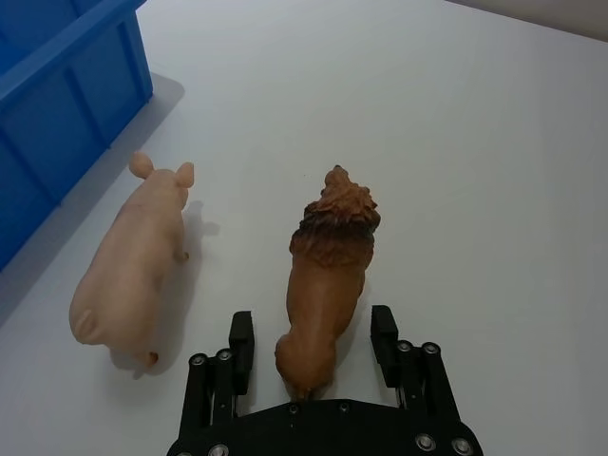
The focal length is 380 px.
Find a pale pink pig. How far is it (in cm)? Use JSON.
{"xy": [134, 261], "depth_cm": 14.3}
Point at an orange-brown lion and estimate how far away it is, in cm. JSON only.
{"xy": [328, 275], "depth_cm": 14.5}
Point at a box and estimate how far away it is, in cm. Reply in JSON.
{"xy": [57, 105], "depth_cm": 18.1}
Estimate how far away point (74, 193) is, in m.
0.212
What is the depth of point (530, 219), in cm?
24.1
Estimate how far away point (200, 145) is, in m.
0.246
